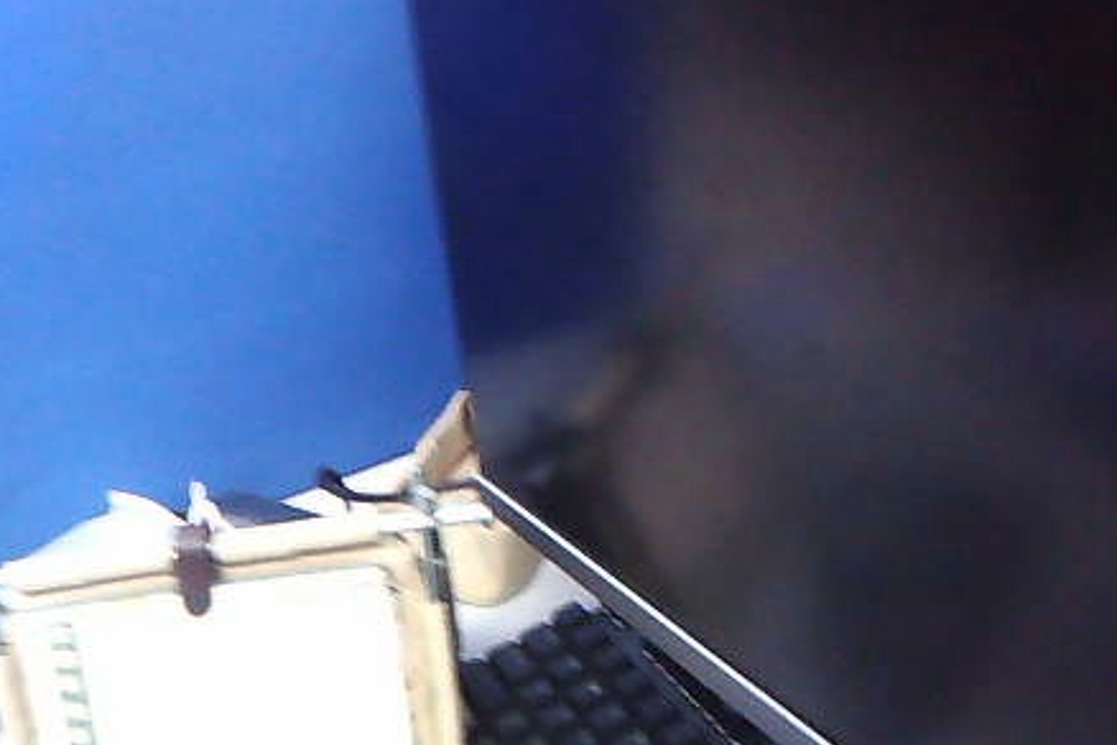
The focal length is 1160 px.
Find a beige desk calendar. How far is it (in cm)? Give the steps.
Position in the image: (161, 723)
Edge pixels: (9, 732), (452, 672)
Apparent span = sqrt((452 - 9)**2 + (732 - 672)**2) = 447 px
Actual span ~ 19.7 cm
Depth = focal length * actual span / apparent span = 1160 * 19.7 / 447 = 51.1 cm
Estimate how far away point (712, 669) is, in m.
0.409
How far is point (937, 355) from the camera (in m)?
0.264
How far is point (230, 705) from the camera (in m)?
0.506
